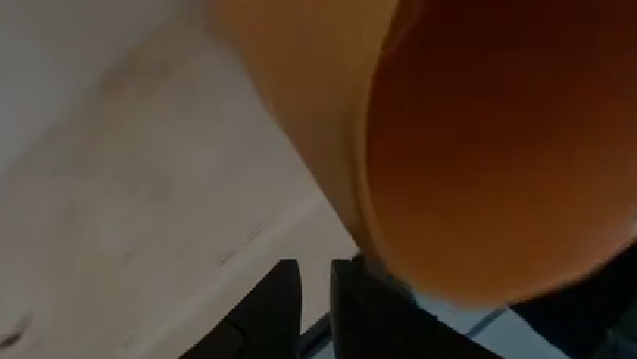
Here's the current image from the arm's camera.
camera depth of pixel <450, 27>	15.7 cm
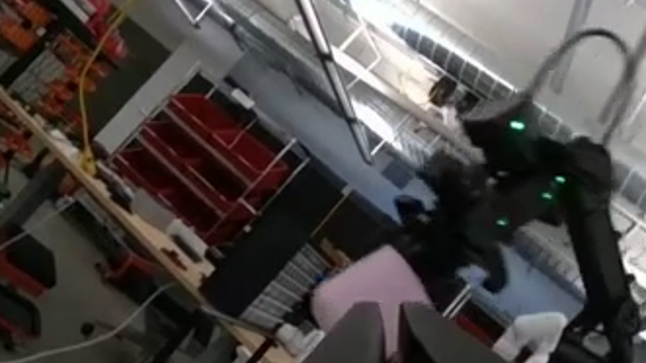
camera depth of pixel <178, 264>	220.5 cm
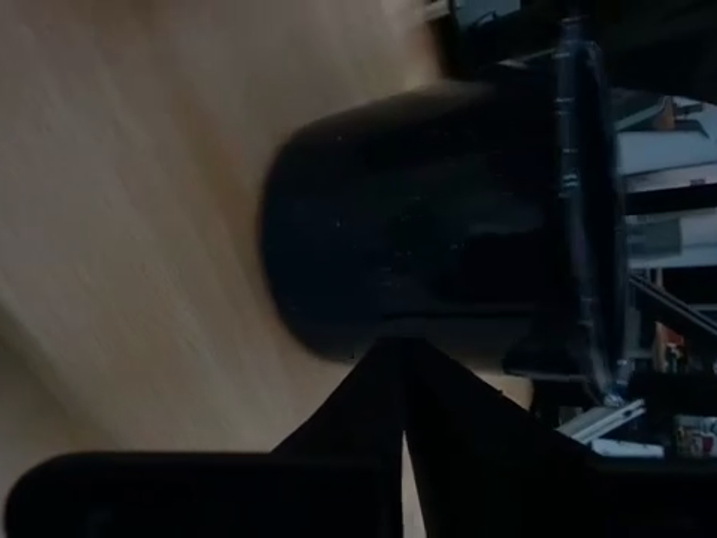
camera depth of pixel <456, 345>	14.0 cm
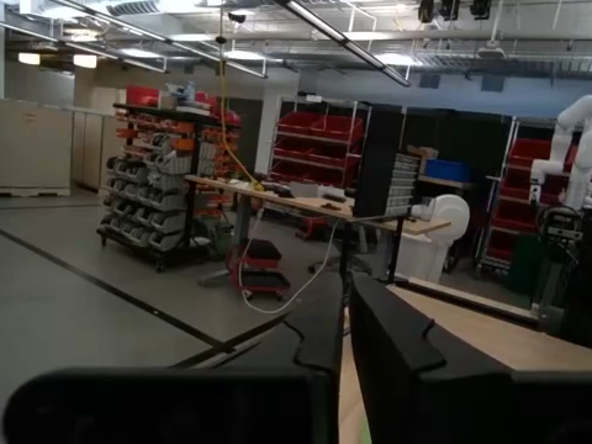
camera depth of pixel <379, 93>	449.7 cm
